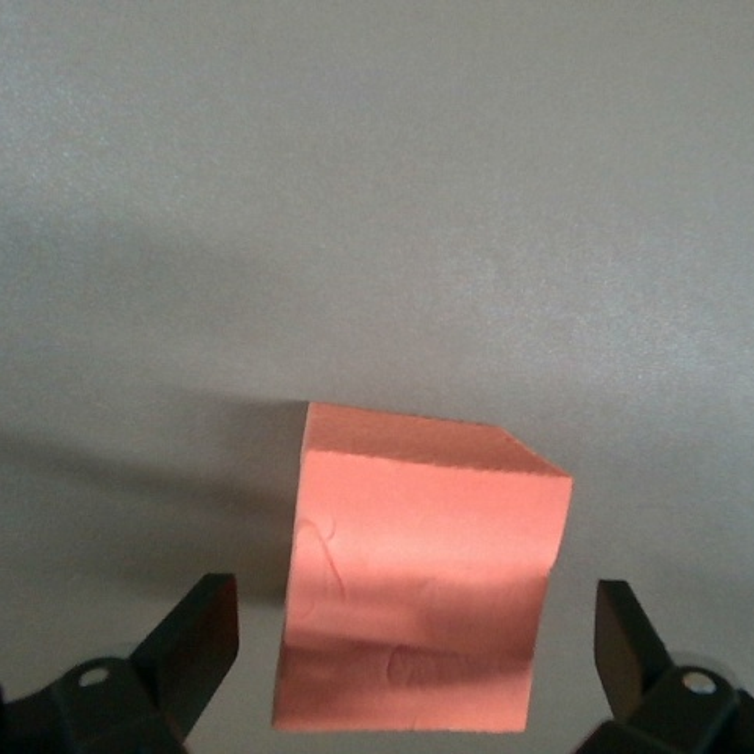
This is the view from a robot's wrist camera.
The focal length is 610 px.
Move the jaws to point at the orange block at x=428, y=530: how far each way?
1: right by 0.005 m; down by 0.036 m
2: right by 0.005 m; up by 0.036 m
2
